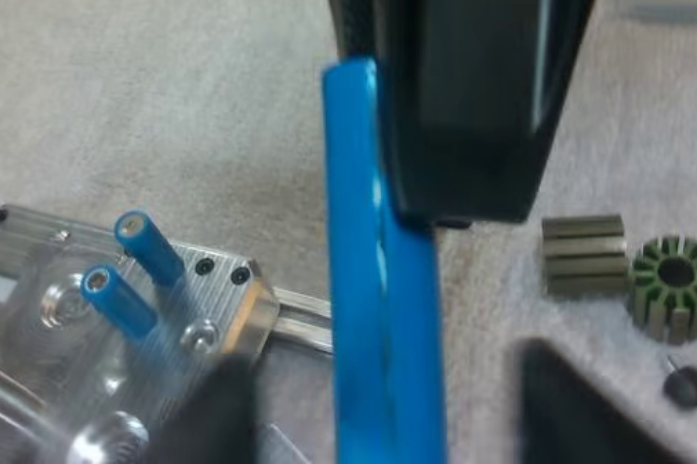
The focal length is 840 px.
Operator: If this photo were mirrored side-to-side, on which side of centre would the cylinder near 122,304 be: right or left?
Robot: Right.
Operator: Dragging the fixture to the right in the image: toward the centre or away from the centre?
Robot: Toward the centre.
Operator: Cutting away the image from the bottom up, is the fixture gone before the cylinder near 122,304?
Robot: Yes.
